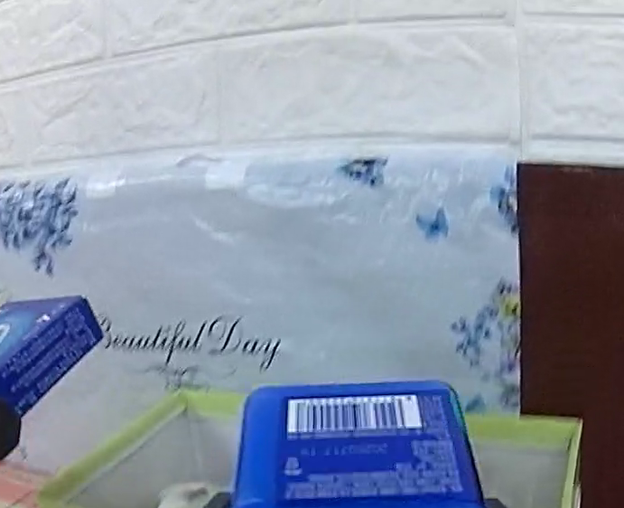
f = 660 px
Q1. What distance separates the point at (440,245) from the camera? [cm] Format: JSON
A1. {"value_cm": 39.7}

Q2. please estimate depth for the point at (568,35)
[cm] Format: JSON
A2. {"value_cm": 37.1}

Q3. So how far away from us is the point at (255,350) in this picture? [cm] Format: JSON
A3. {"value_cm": 45.6}

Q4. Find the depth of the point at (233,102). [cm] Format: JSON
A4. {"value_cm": 46.2}

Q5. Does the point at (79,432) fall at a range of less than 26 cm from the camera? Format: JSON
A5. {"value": false}

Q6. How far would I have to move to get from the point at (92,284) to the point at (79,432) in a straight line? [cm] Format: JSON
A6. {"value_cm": 13.6}

